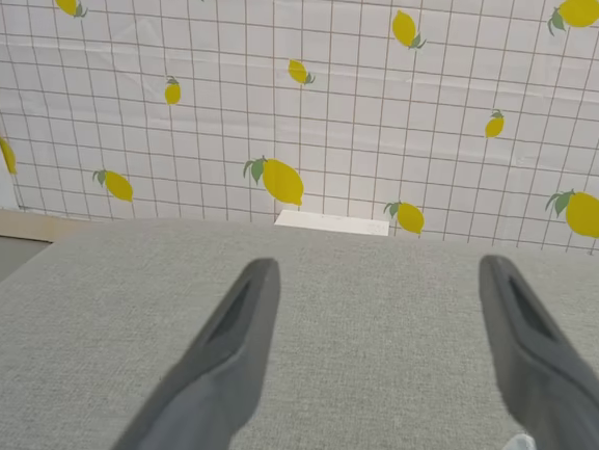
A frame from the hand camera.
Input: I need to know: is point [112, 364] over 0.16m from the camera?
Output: Yep.
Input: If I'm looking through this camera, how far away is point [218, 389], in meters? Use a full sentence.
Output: Point [218, 389] sits 0.08m from the camera.
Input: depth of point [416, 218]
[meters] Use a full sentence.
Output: In this image, the depth of point [416, 218] is roughly 0.98m.
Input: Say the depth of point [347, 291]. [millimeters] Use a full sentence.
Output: The camera is separated from point [347, 291] by 381mm.
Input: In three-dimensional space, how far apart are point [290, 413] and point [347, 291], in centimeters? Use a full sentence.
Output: Taking depth into account, point [290, 413] and point [347, 291] are 12cm apart.
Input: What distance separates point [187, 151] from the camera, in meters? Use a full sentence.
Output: Point [187, 151] has a depth from the camera of 1.02m.
